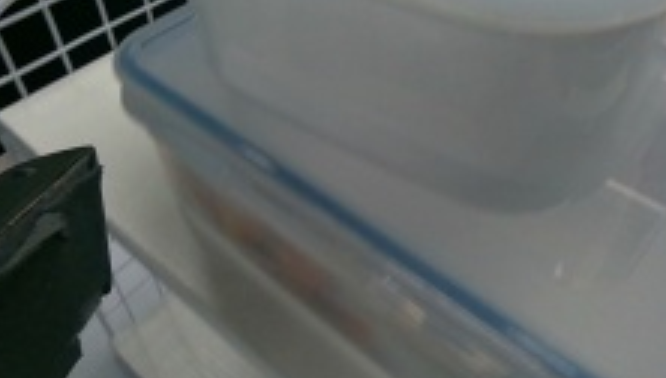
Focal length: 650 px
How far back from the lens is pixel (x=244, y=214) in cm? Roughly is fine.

20

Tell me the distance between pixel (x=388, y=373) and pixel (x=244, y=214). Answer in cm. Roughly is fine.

6

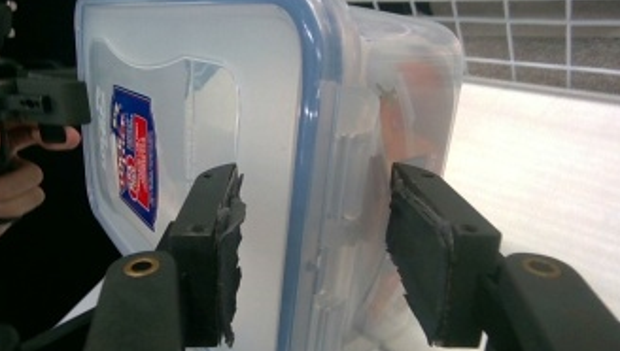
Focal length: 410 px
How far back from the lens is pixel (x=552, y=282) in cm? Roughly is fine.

7

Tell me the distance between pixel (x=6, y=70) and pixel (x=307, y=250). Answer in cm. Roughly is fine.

26

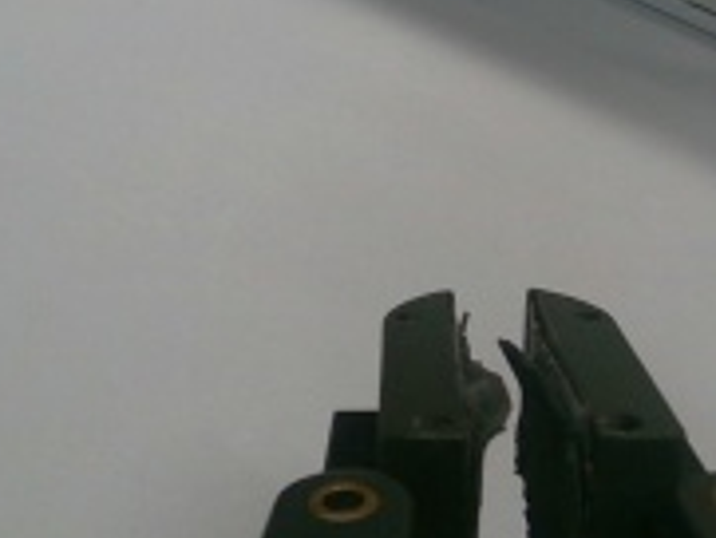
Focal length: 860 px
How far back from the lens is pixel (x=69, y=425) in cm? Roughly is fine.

17

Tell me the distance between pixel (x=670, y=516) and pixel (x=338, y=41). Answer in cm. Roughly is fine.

18

